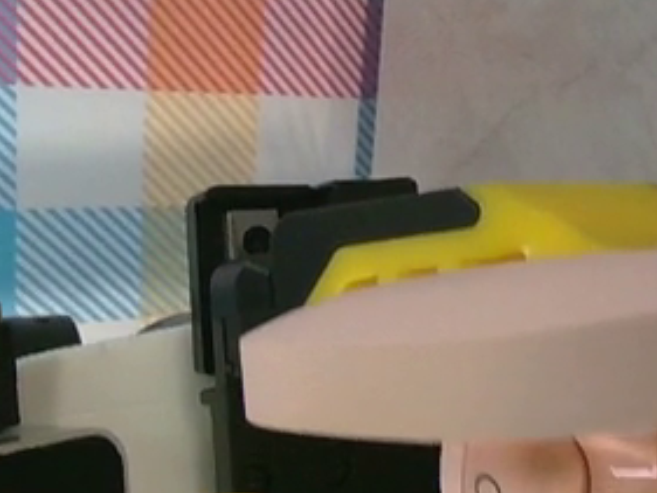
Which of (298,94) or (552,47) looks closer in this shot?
(552,47)

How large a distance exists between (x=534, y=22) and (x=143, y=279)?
14.26 inches

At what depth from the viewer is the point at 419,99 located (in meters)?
0.63

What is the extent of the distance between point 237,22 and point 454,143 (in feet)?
0.69

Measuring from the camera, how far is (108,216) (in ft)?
2.28

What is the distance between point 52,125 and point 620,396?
64.3 centimetres

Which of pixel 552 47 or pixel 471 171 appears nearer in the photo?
pixel 552 47

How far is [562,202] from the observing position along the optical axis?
0.379 ft

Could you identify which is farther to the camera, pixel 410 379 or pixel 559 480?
pixel 559 480

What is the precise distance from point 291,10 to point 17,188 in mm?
240

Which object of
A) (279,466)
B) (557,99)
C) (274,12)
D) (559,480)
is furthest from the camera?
(274,12)

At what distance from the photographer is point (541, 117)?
508mm

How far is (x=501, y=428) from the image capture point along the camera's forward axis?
66 mm

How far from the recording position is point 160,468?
0.16 m

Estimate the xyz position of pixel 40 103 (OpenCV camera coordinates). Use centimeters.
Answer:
(-19.9, -10.0, 65.7)

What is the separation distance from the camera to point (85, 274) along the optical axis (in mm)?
697

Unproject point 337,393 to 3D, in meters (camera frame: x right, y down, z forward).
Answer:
(0.001, 0.012, 0.077)

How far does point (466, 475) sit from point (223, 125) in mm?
616

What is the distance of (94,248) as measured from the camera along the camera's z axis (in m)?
0.70

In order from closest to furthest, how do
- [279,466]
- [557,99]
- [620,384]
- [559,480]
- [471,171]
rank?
[620,384]
[559,480]
[279,466]
[557,99]
[471,171]

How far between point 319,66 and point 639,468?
660 mm

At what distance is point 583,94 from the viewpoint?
47.2 centimetres

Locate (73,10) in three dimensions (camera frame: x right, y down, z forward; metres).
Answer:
(-0.176, -0.165, 0.650)
